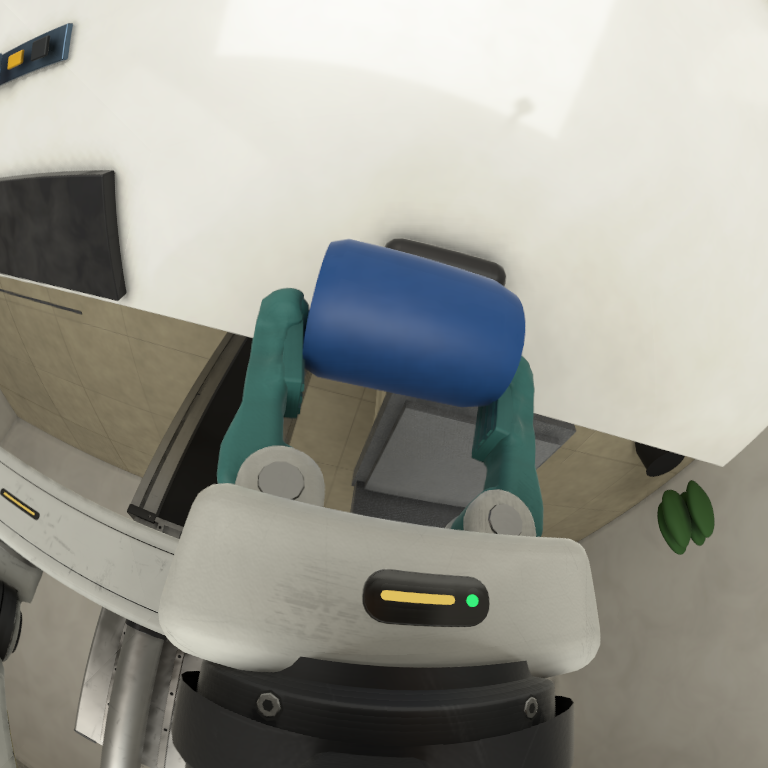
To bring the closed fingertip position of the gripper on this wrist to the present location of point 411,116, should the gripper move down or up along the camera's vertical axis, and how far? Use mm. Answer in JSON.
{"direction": "up", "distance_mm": 168}

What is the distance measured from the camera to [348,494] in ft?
7.039

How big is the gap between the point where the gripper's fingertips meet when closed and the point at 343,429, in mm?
1579

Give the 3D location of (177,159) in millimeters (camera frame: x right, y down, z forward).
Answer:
(-169, -184, 205)

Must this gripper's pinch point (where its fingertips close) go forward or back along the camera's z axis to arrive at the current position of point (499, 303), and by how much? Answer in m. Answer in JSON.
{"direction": "back", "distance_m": 0.030}

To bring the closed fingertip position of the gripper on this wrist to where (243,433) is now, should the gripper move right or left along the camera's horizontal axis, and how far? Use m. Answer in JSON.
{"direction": "left", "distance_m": 0.037}

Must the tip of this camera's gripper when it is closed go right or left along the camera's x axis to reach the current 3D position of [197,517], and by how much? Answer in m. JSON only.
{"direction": "left", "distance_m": 0.032}

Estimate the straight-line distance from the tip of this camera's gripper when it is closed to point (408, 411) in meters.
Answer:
0.640

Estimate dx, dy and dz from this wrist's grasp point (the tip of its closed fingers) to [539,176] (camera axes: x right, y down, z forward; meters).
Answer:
(0.108, -0.138, 0.082)

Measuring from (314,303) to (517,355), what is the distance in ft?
0.189

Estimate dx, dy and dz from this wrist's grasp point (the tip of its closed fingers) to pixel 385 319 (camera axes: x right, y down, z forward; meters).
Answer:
(-0.005, -0.002, -0.037)

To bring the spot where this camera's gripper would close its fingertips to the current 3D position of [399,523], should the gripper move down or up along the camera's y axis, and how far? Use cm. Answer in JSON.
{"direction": "down", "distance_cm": 3.6}

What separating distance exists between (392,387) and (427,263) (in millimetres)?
37

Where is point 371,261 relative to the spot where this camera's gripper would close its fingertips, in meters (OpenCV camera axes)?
(-0.009, -0.018, -0.035)

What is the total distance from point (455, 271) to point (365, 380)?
1.62 inches

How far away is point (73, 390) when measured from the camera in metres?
1.715

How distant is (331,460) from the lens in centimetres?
187.6

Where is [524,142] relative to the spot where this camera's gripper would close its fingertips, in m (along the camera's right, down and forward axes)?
(0.093, -0.156, 0.066)

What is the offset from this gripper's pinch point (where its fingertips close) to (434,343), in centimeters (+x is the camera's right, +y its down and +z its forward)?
(0.7, 0.4, -3.4)

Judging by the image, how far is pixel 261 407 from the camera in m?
0.077
